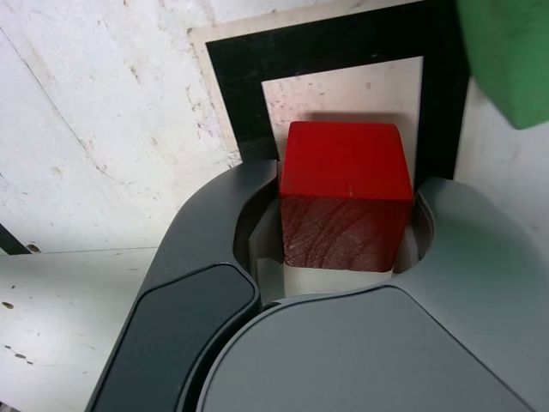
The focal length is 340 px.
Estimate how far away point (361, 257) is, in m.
0.113
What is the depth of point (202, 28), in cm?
12.3
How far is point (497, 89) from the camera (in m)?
0.098
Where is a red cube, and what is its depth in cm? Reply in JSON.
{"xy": [347, 193], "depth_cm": 9.8}
